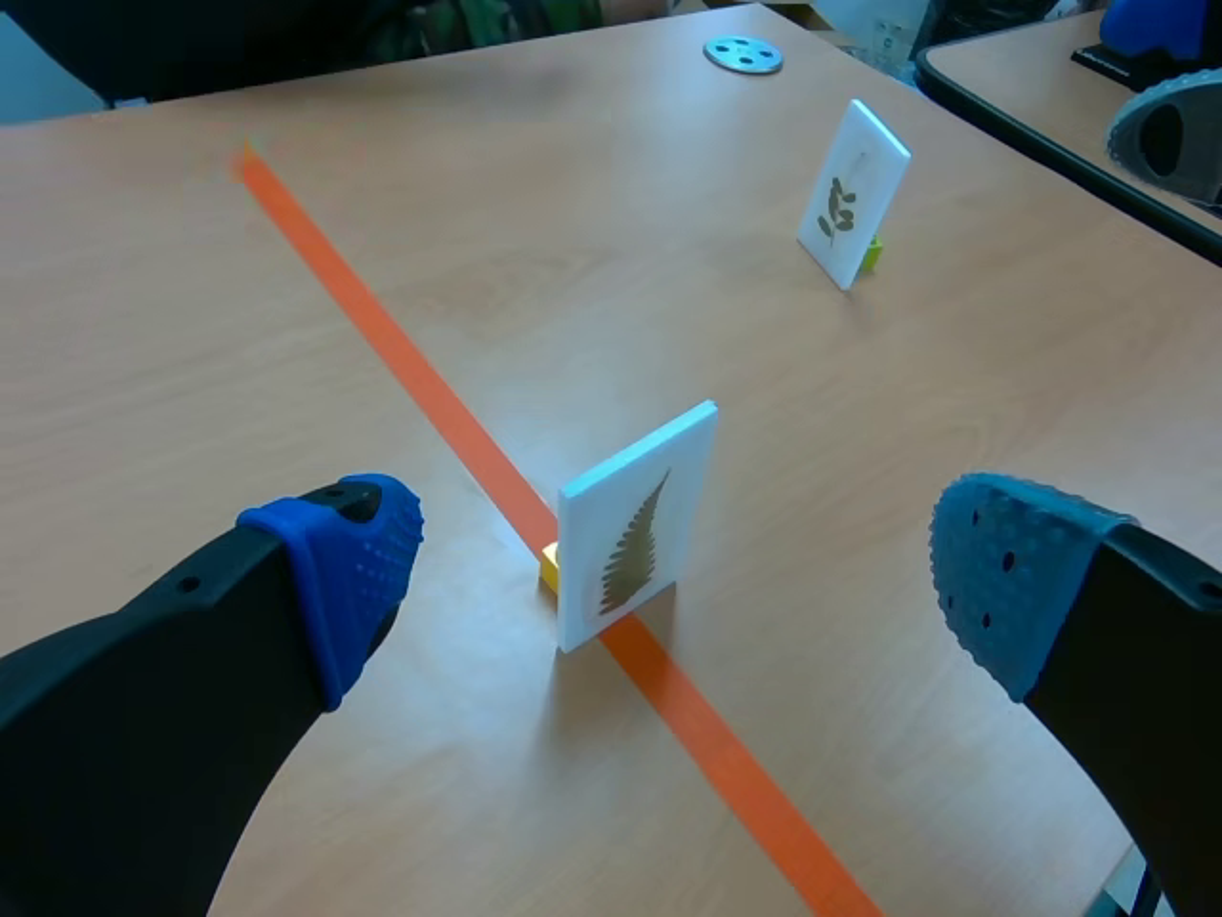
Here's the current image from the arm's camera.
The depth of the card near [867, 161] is 0.456m.
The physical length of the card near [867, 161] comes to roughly 0.092m.
